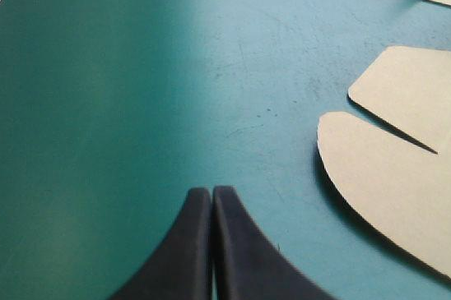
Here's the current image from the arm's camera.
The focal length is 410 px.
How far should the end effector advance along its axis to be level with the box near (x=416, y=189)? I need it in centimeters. 17.5
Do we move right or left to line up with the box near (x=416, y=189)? right
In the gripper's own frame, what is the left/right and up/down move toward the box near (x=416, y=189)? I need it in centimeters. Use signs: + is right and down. 16.3, 9.9
